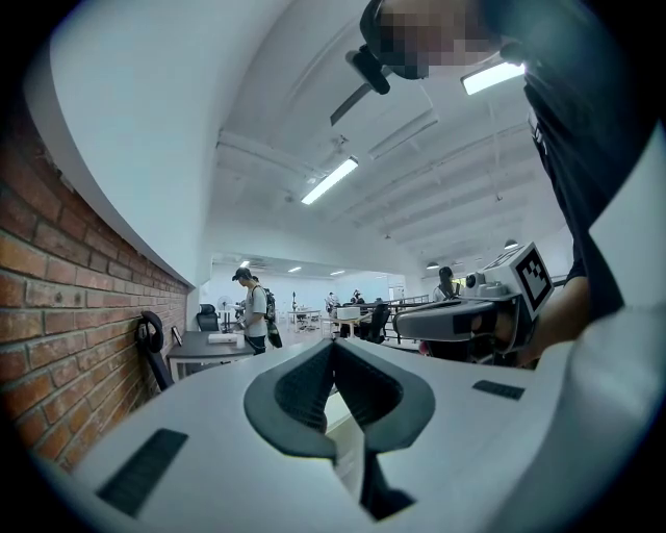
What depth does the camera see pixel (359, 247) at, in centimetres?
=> 463.6 centimetres
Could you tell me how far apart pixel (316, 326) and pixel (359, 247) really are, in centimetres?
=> 286.2 centimetres
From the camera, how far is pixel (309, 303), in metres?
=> 5.200 metres
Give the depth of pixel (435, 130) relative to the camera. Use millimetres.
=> 1683 millimetres
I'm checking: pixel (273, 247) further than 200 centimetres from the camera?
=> yes
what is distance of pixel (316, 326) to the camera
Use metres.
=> 4.917 metres
